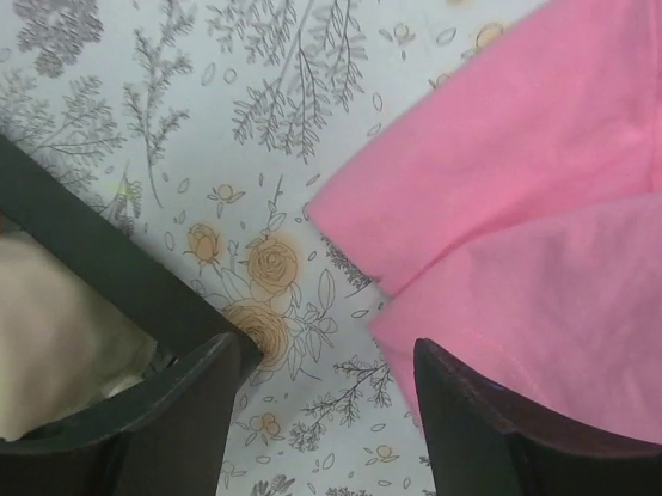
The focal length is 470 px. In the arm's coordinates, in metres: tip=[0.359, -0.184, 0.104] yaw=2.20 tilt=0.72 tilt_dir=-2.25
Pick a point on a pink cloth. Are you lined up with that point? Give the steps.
Pink cloth: pixel (525, 245)
Where the gripper would land, going straight down: (366, 295)
Error right in the picture ≈ 0.070 m
Error up in the picture ≈ 0.027 m
Picture right, in the arm's axes = (cos(yaw), sin(yaw)) = (cos(2.20), sin(2.20)) = (-0.589, 0.808)
Picture up, in the arm's axes = (-sin(yaw), cos(yaw)) = (-0.808, -0.589)
Move = error right · picture right + error up · picture up = 0.070 · (-0.589, 0.808) + 0.027 · (-0.808, -0.589) = (-0.063, 0.041) m
Goal = tip + move = (0.359, -0.184) + (-0.063, 0.041) = (0.296, -0.143) m
Distance to move = √((-0.063)² + 0.041²) = 0.075 m
Lined up (within 0.02 m)? 0.075 ≥ 0.02, so no
